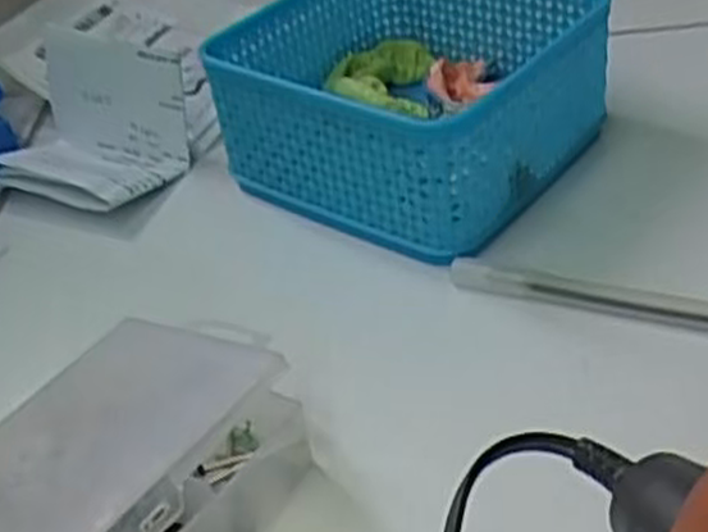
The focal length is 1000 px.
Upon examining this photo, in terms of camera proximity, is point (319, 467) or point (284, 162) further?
point (284, 162)

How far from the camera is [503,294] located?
14.18 inches

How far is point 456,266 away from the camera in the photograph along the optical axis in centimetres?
37.0

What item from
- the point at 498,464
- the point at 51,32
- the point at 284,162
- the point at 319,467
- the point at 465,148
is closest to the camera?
the point at 498,464

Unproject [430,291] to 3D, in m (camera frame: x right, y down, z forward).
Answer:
(0.029, 0.010, 0.378)

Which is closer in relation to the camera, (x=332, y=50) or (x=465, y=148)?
(x=465, y=148)

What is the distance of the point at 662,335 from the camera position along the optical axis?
1.116 ft

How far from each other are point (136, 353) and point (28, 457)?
0.046m

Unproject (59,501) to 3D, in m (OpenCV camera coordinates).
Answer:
(-0.074, 0.059, 0.262)

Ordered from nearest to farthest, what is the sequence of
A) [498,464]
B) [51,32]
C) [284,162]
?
[498,464]
[284,162]
[51,32]

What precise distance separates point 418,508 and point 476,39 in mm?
253

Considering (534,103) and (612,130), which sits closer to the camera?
(534,103)

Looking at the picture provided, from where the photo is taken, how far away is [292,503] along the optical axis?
0.302 m

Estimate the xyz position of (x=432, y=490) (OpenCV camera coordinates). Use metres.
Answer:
(0.023, 0.066, 0.296)

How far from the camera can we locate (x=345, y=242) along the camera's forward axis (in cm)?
40.3

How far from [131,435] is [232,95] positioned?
0.540ft

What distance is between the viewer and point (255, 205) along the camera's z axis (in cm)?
42.8

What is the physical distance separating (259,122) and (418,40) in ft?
0.411

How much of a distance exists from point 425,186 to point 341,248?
0.202 feet

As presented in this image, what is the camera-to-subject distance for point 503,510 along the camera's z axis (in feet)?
0.839

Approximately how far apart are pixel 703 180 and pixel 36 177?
29.0 centimetres

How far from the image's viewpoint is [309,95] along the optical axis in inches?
14.51

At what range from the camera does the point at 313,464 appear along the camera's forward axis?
0.314 m
